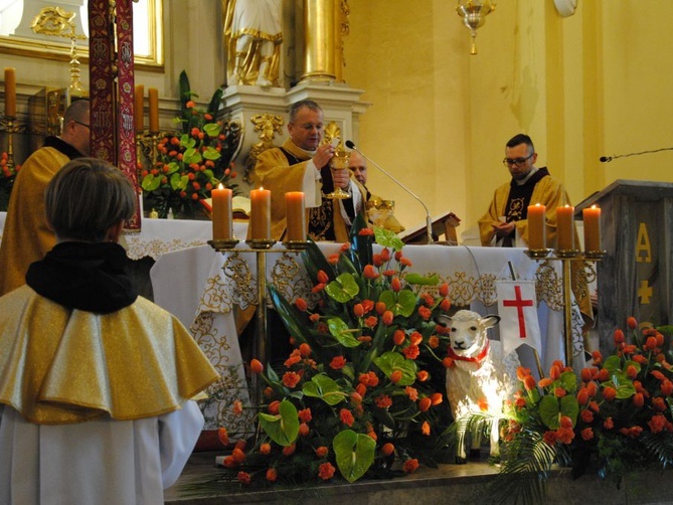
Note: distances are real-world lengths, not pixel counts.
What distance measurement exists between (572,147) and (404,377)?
5.31 m

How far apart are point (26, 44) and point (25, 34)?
0.11 m

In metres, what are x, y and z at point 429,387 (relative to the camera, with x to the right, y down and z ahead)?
(0.37, 0.54, 4.24)

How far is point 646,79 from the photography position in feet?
27.5

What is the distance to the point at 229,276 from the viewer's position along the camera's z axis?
13.6 feet

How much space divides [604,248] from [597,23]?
4371 mm

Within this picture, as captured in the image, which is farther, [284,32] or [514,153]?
[284,32]

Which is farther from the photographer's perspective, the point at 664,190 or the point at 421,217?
the point at 421,217

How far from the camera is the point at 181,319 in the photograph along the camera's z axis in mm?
4430

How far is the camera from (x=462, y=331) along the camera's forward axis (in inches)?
156

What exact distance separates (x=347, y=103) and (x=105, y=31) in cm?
354

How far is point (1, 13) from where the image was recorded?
292 inches

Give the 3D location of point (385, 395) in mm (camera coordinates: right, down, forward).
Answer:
(177, 514, 3821)

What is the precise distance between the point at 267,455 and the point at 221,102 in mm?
4508

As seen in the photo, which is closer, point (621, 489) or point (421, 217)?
point (621, 489)

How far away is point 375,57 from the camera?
9.78 meters

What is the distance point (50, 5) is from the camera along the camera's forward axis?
7.57 metres

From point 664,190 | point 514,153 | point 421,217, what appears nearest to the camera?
point 664,190

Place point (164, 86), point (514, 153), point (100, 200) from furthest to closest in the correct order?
point (164, 86) → point (514, 153) → point (100, 200)

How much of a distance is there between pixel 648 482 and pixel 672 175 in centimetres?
467

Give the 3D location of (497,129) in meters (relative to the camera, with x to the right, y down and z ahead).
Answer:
(1.42, -1.08, 9.37)

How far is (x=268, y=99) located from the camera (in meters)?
7.62

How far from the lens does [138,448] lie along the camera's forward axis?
2483 millimetres
